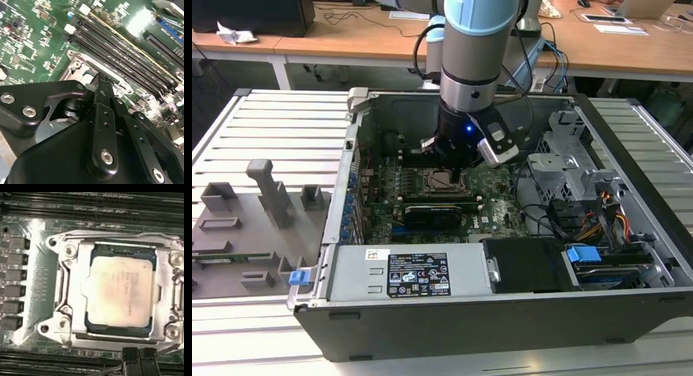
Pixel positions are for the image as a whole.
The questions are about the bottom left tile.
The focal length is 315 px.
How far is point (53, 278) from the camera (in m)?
0.205
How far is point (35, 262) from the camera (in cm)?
20.5
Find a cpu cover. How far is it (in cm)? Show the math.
Location: (72, 286)
Edges: (115, 351), (122, 233)
Size in pixels = sqrt((122 - 115)**2 + (351 - 233)**2) = 118 px
Actual size ~ 7.6 cm
Distance from the camera = focal length * actual size / size in pixels = 315 * 7.6 / 118 = 20.3 cm
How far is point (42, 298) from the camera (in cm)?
20.4
